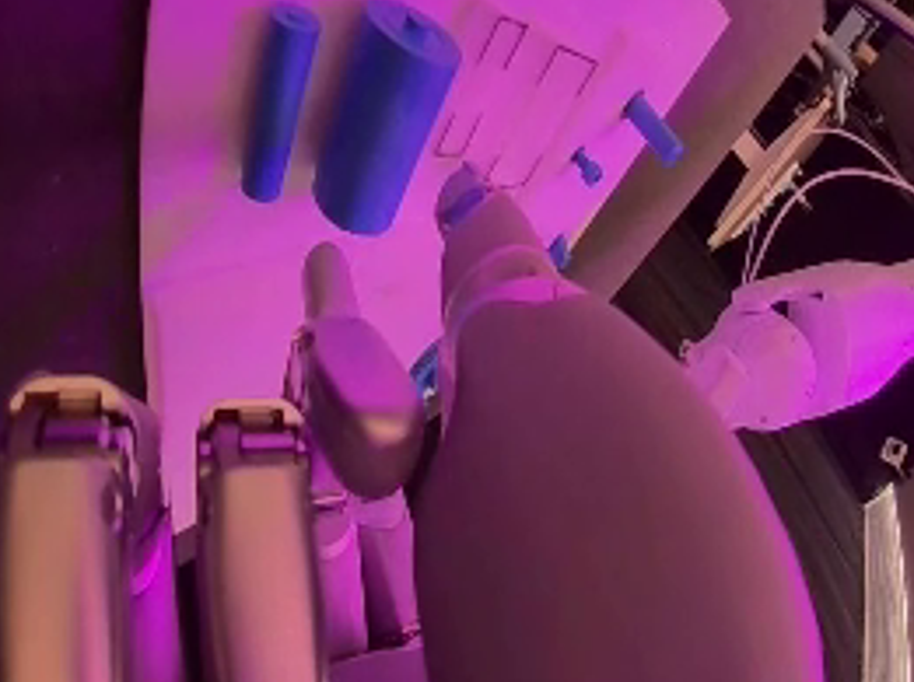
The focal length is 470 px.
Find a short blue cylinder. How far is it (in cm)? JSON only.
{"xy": [400, 64], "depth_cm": 12.0}
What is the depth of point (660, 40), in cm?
25.3
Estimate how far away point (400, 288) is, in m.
0.275
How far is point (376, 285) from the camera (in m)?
0.255
